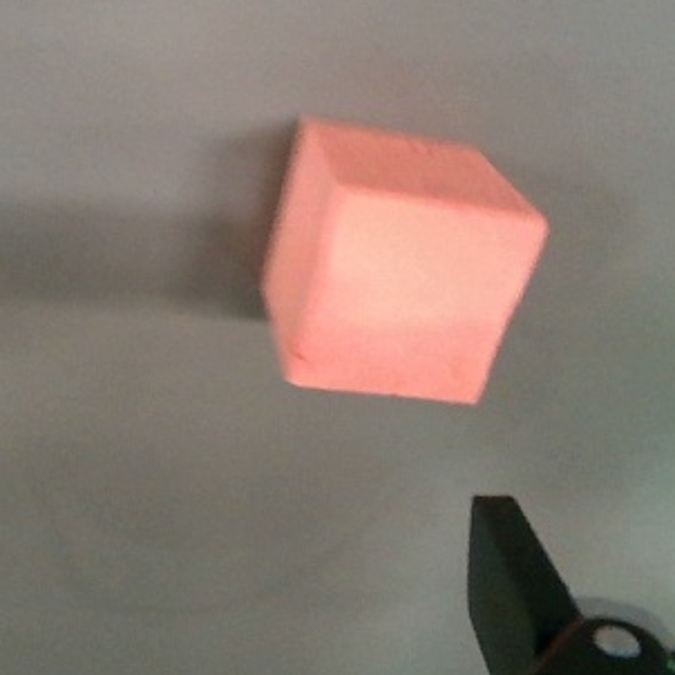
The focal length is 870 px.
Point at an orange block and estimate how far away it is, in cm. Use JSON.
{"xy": [405, 246], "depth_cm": 23.1}
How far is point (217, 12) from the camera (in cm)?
26.0
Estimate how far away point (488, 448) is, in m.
0.352
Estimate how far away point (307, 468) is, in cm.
35.5
